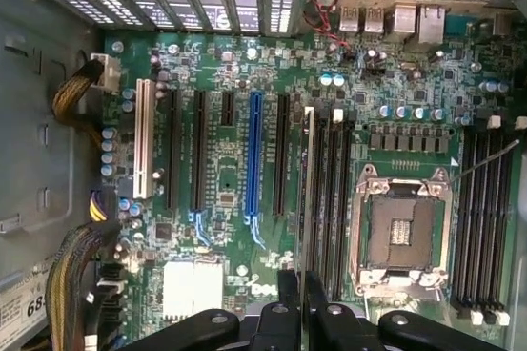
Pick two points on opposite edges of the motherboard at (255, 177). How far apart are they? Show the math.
Actual size: about 31.8 cm
Edges: (102, 176), (516, 180)
Size in the image = sqrt((516 - 102)^2 + (180 - 176)^2) = 414 px
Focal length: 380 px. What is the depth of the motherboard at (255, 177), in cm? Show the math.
Distance = focal length * actual size / size in the image = 380 * 31.8 / 414 = 29.2 cm
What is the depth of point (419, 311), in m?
0.292
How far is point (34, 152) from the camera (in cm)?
21.3
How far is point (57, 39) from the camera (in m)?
0.230
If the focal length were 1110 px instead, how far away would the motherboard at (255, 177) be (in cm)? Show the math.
Distance = focal length * actual size / size in the image = 1110 * 31.8 / 414 = 85.3 cm
